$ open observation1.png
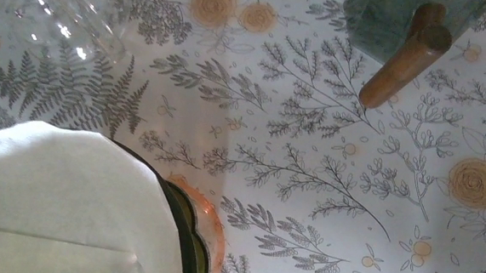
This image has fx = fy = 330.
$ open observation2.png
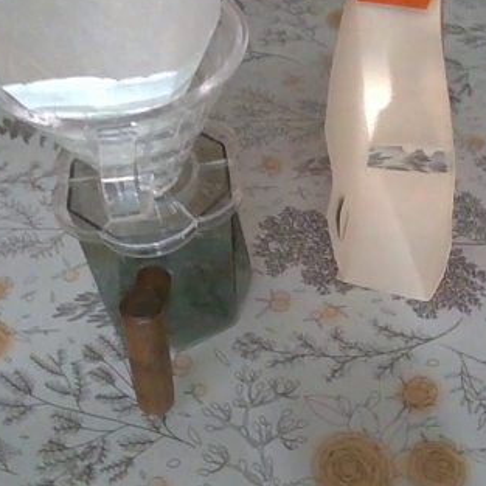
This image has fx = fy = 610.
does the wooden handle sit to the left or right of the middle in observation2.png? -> left
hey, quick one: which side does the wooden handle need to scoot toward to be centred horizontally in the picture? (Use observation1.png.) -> left
